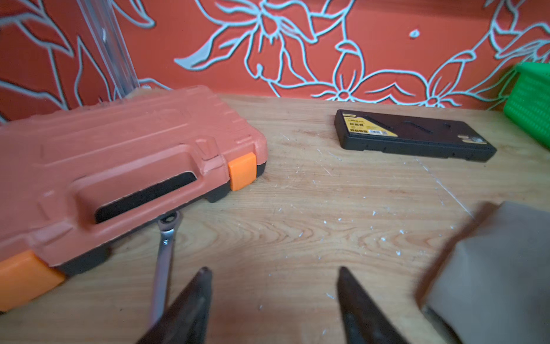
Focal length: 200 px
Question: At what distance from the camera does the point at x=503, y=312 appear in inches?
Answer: Approx. 6.8 inches

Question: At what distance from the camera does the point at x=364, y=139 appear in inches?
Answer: Approx. 12.2 inches

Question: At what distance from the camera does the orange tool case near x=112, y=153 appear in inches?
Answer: Approx. 7.5 inches

